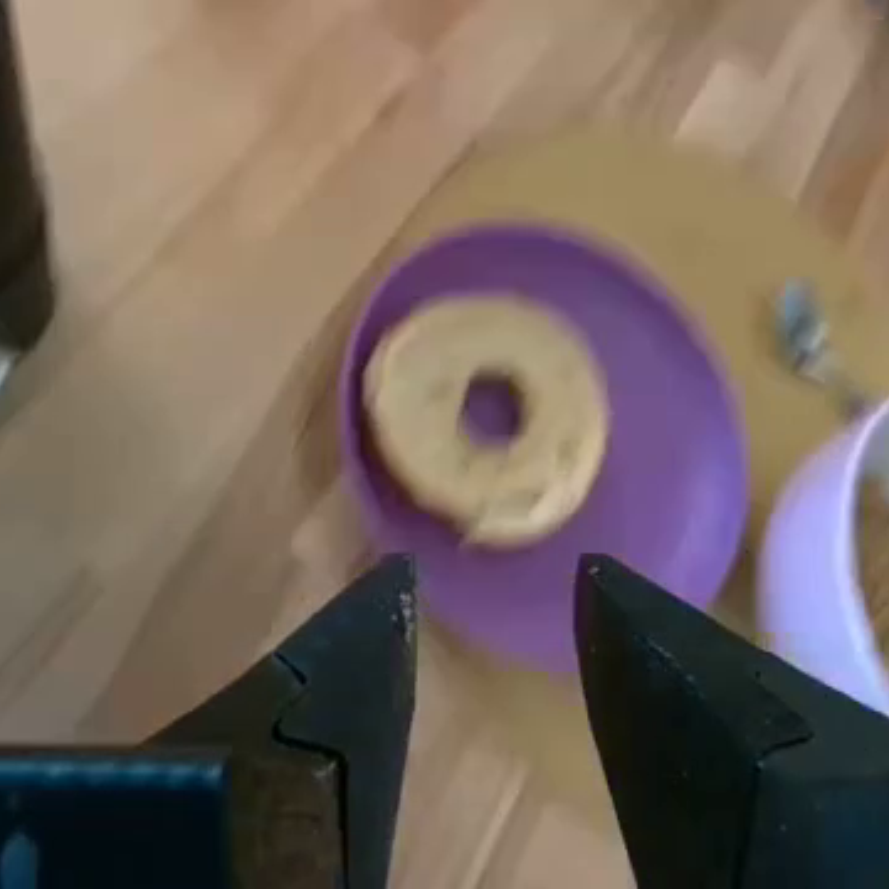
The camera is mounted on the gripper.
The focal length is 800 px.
Q: How wide should I open the fingers to get around the bagel located at (509, 485) (m)? A rough figure will do. Digits only.
A: 0.11
